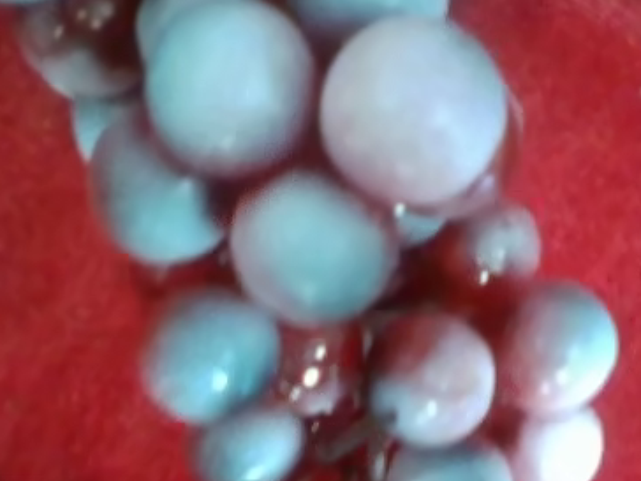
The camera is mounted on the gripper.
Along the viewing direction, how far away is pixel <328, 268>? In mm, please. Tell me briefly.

Pixel <328, 268> is at a depth of 114 mm.

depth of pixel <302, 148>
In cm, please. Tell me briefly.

Pixel <302, 148> is at a depth of 11 cm.

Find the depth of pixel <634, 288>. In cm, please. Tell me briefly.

Pixel <634, 288> appears at a camera distance of 20 cm.

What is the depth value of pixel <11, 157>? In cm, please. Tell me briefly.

Measured from the camera, pixel <11, 157> is 18 cm away.

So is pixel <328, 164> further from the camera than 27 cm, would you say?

No.

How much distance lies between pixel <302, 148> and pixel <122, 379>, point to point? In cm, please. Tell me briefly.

Going straight from pixel <302, 148> to pixel <122, 379> covers 10 cm.

